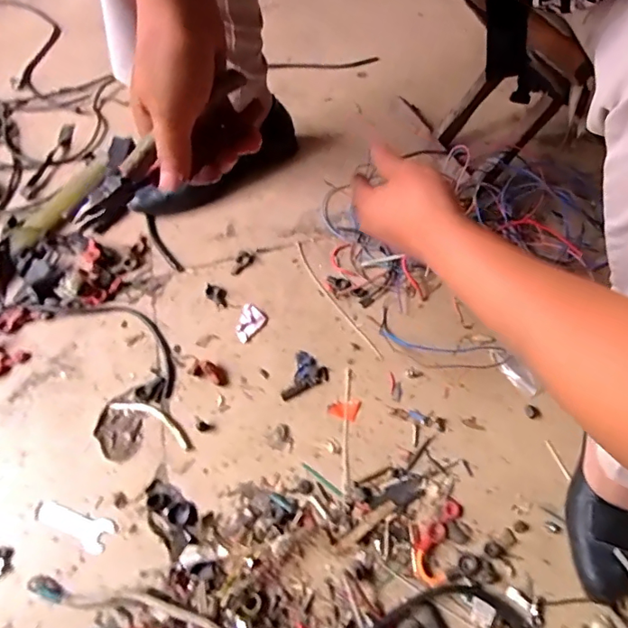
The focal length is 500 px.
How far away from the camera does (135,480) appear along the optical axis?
53.3cm

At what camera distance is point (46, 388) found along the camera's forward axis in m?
0.594

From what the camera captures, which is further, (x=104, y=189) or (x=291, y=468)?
(x=291, y=468)

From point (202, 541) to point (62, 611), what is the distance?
0.359 ft

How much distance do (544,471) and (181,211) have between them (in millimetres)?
534

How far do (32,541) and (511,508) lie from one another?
0.425m

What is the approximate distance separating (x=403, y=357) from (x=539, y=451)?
168mm

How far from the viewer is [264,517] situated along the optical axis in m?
0.496

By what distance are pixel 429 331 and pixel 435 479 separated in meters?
0.159

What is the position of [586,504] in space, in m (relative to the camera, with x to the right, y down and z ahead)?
(0.244, 0.167, 0.433)

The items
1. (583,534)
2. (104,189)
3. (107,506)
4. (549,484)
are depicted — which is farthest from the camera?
(107,506)

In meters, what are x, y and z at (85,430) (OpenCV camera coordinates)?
(-0.214, 0.107, 0.570)

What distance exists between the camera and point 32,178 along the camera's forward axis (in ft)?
2.476

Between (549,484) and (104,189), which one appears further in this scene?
(549,484)

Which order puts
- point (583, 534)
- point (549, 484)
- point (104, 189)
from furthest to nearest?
point (549, 484) → point (583, 534) → point (104, 189)

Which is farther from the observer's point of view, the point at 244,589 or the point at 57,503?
the point at 57,503

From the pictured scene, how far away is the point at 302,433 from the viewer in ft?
1.753

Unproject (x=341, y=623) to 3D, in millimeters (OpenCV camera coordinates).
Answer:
(30, 247, 451)

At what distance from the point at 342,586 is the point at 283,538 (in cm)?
6.5

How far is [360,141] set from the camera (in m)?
0.739

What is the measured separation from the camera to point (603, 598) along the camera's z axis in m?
0.415

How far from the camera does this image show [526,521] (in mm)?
464

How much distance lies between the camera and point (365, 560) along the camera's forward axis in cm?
47.2
